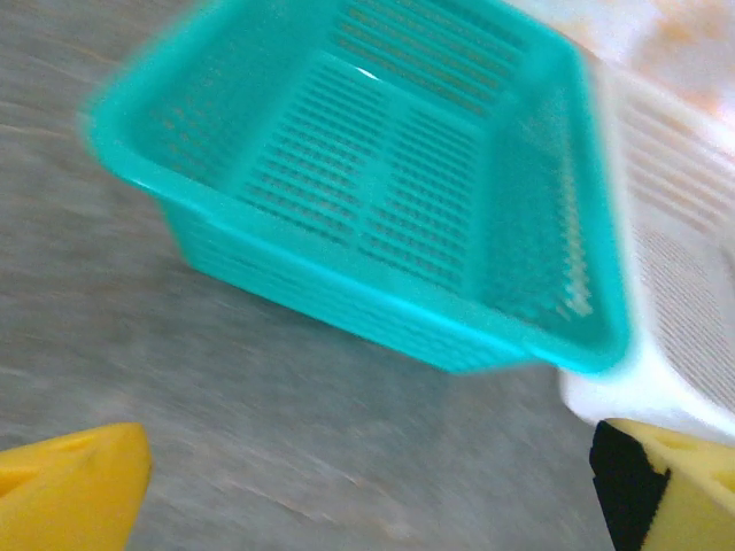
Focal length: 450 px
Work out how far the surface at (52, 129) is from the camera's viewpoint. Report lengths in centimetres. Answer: It's about 28.8 centimetres away.
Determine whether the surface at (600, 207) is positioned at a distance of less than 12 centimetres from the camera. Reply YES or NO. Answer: NO
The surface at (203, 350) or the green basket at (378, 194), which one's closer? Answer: The closer one is the surface at (203, 350).
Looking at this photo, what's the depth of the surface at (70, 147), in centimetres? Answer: Around 28.6 centimetres.
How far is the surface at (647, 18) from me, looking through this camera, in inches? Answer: 15.3 inches or so.
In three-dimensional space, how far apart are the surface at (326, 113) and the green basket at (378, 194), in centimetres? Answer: Roughly 9.4 centimetres.
